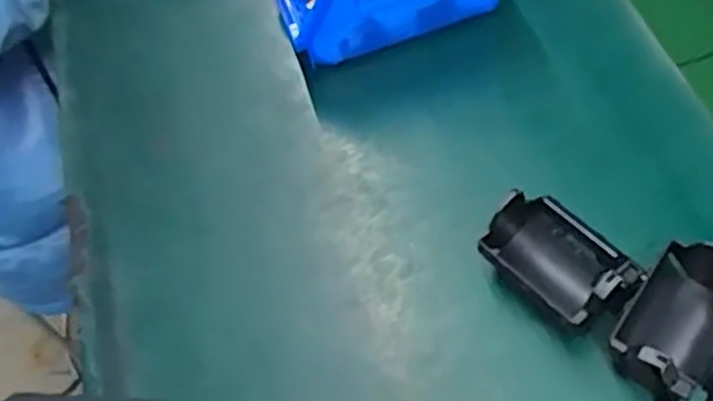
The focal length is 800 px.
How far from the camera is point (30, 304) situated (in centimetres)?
79.6

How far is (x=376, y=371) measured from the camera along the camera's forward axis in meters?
0.395

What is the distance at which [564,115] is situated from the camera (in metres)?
0.465

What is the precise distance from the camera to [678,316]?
0.367 meters

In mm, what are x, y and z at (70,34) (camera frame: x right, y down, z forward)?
(-191, -113, 564)

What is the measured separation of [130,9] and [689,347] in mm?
424

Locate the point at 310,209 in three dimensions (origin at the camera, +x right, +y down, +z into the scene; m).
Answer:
(-0.024, 0.005, 0.456)

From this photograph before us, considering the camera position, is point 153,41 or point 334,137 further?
point 153,41

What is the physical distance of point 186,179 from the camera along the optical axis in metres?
0.492

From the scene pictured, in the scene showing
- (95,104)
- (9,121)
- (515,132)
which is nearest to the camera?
(515,132)

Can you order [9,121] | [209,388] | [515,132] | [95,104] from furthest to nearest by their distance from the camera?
[9,121]
[95,104]
[515,132]
[209,388]

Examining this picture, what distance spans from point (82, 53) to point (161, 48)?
5.2cm

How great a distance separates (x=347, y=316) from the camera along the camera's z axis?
0.414m

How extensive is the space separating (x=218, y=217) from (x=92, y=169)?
87 mm

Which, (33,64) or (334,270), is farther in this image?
(33,64)

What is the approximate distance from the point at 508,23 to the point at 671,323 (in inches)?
8.55

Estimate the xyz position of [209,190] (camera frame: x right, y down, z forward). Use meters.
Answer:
(-0.084, -0.006, 0.486)

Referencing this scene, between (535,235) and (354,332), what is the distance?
10.4cm

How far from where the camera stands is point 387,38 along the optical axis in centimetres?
49.8

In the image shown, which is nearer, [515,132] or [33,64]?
[515,132]

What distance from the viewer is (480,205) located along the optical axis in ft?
1.428

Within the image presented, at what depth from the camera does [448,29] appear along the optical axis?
50.3 centimetres

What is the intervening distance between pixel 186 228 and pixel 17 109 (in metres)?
0.276
